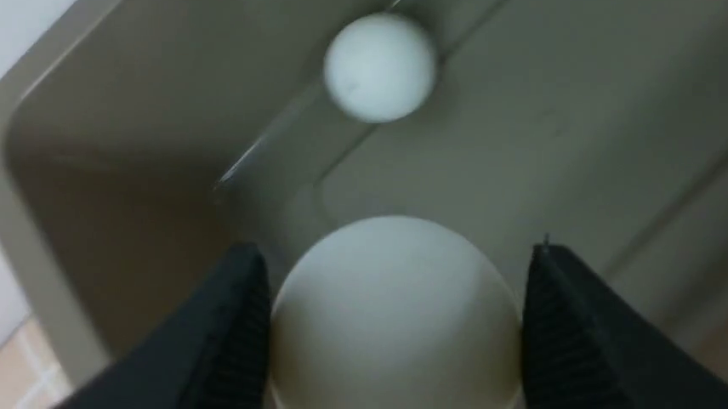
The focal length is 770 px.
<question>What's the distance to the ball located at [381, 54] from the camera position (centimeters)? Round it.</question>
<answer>It's 27 cm away.</answer>
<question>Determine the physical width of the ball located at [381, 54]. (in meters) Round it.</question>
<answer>Looks like 0.04 m.</answer>
